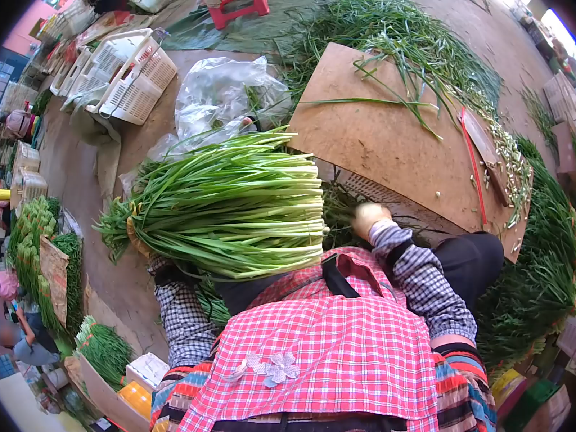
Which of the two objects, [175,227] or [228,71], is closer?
[175,227]

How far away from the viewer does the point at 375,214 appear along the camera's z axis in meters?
0.431

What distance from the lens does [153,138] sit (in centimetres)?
97.7

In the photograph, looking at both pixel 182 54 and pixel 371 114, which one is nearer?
pixel 371 114

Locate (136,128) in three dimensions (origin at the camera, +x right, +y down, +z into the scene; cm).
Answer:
(-86.4, -51.1, 97.8)

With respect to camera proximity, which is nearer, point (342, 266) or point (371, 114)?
point (342, 266)

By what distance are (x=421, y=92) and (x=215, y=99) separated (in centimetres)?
87.9

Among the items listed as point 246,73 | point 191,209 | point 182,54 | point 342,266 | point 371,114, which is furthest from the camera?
point 182,54

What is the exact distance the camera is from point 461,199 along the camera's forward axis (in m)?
0.421

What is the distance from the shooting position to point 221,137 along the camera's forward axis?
799mm

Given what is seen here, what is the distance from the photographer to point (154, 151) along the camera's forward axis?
2.770 ft

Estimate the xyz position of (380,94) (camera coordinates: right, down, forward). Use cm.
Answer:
(21.9, -29.2, 43.6)

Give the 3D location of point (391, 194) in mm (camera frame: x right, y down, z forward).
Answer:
(280, -61, 549)

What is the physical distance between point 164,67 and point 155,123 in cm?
32.2

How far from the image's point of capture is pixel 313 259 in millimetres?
301

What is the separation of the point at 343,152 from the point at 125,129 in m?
1.266

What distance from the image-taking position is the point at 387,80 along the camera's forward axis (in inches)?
17.09

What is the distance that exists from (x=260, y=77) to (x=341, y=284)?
836mm

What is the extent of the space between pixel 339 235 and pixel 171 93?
1137 mm

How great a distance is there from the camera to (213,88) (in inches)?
35.79

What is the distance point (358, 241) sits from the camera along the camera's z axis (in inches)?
25.62

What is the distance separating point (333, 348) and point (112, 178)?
137.1cm

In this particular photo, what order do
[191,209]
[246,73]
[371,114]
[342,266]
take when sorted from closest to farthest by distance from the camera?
1. [191,209]
2. [342,266]
3. [371,114]
4. [246,73]
